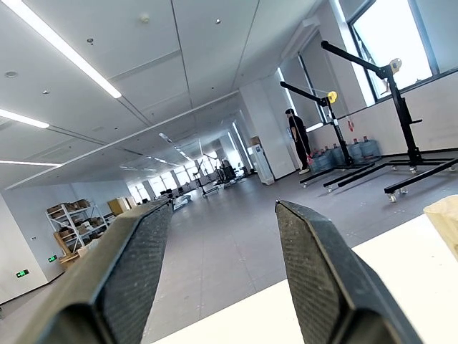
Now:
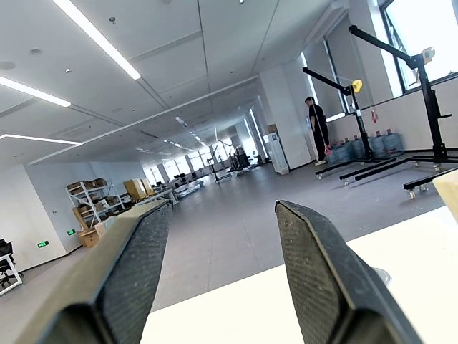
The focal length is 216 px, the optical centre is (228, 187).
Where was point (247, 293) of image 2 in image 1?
[239, 319]
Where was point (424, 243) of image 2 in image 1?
[411, 252]
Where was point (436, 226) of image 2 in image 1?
[420, 233]
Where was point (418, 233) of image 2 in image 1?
[405, 242]
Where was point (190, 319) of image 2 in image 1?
out of view
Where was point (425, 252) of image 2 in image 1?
[413, 262]
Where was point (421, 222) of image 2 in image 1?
[406, 230]
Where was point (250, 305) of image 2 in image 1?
[242, 333]
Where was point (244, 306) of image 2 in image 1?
[236, 334]
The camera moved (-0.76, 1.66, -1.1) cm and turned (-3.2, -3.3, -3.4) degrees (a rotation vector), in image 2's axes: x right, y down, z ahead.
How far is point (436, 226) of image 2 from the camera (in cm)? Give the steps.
Match in image 1: (420, 233)
Lens distortion: small
Without the rotation = (420, 233) rotated by (3.2, 3.3, 3.4) degrees = (438, 235)
Parallax in y = 235 - 226 = 9 px, too small to triangulate
Estimated depth ≈ 44.0 cm
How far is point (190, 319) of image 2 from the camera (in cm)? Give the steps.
Match in image 1: out of view, so can't triangulate
Estimated depth ≈ 44.2 cm
